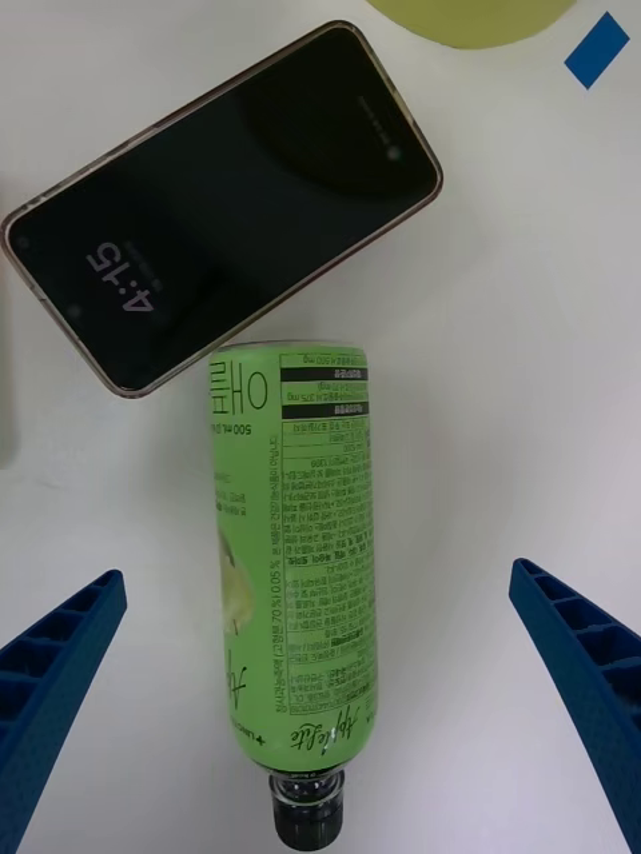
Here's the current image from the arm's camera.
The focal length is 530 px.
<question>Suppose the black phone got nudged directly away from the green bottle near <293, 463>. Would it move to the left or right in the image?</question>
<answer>left</answer>
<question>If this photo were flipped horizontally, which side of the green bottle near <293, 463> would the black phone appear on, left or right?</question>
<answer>right</answer>
